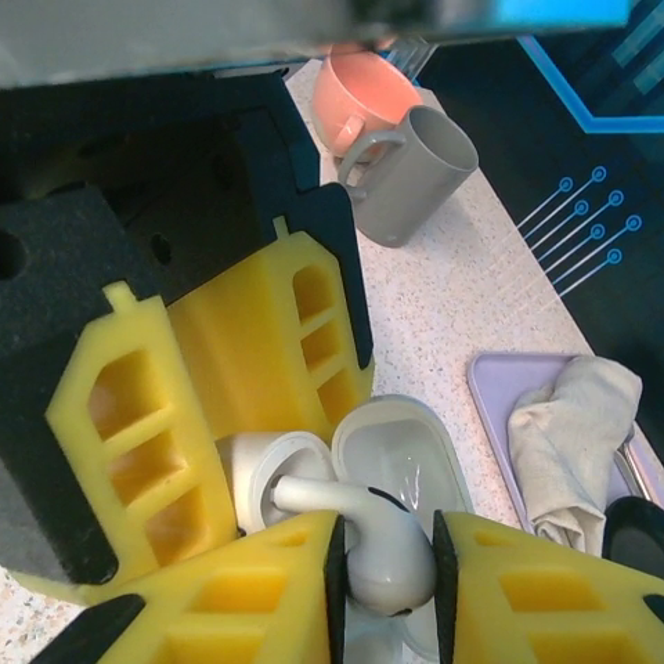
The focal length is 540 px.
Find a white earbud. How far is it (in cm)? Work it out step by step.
Location: (393, 556)
Edges: (319, 480), (422, 603)
Size in the image = sqrt((422 - 319)**2 + (603 - 480)**2) = 160 px
Real size ~ 2.6 cm
Depth = focal length * real size / size in the image = 540 * 2.6 / 160 = 8.8 cm
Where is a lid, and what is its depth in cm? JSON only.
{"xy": [393, 446], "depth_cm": 9.8}
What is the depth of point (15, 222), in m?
0.06
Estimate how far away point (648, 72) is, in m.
0.59
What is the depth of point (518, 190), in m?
0.73
